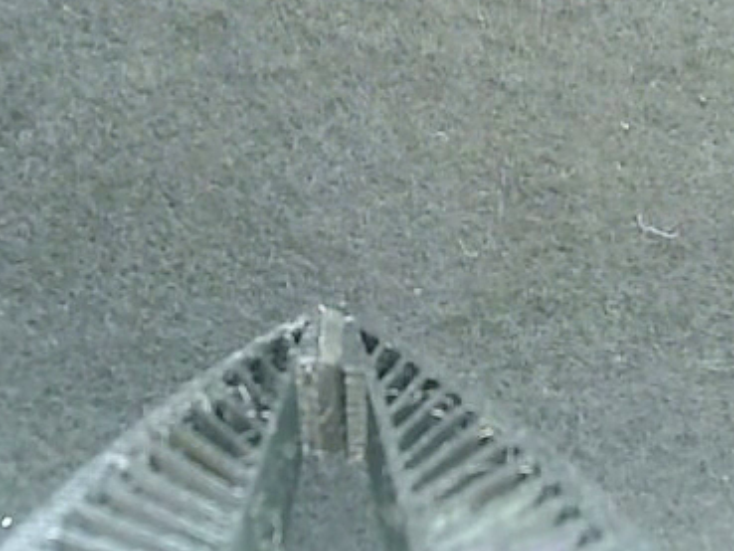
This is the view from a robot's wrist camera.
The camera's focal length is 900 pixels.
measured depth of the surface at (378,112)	14.6 centimetres.
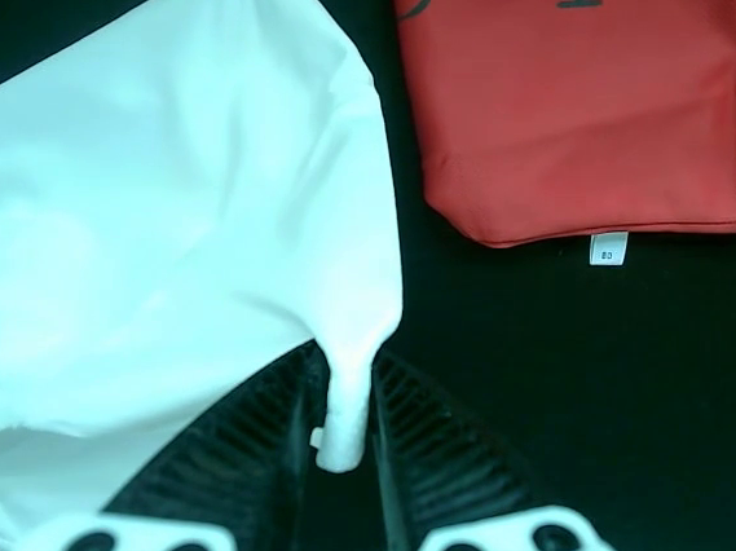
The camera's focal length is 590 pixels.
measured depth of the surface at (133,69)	20.2 centimetres.
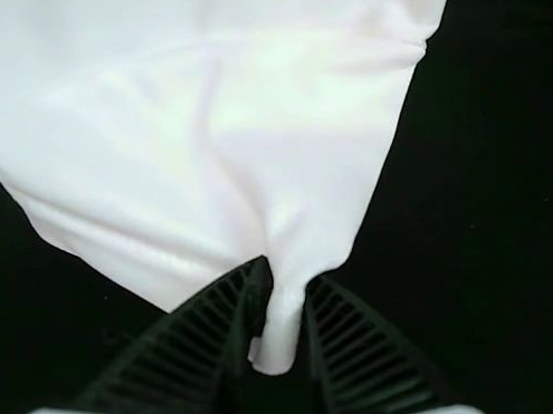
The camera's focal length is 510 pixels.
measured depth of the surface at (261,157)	16.5 centimetres.
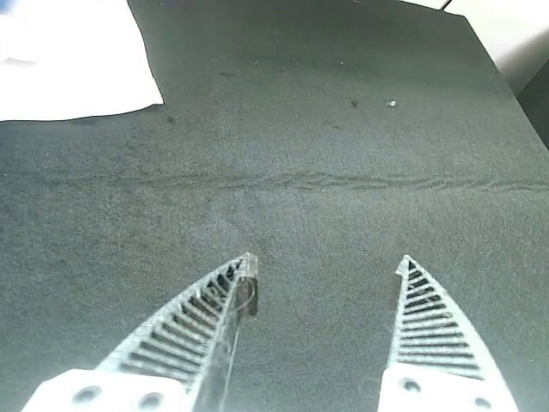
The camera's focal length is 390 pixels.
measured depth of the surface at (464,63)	51.8 centimetres.
